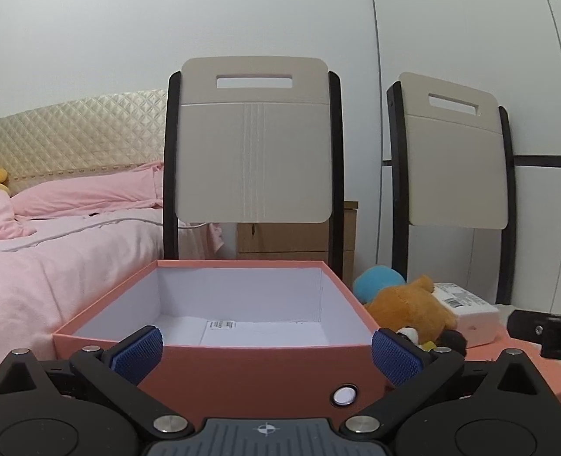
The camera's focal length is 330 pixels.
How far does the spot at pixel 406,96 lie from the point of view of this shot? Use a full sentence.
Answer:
From the viewpoint of this photo, the spot at pixel 406,96 is 61.2 cm away.
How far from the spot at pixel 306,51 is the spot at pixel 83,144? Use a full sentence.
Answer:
distance from the spot at pixel 83,144 to the spot at pixel 306,51 is roughly 109.6 cm
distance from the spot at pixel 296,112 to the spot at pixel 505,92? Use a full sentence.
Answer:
The segment joining the spot at pixel 296,112 and the spot at pixel 505,92 has a length of 57.2 cm.
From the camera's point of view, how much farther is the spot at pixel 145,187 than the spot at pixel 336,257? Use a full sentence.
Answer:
Depth-wise, the spot at pixel 145,187 exceeds the spot at pixel 336,257 by 35.9 cm.
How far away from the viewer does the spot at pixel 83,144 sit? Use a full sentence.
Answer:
The distance from the camera to the spot at pixel 83,144 comes out to 119.9 cm.
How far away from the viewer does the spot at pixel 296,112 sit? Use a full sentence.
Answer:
Seen from the camera, the spot at pixel 296,112 lies at a depth of 59.8 cm.
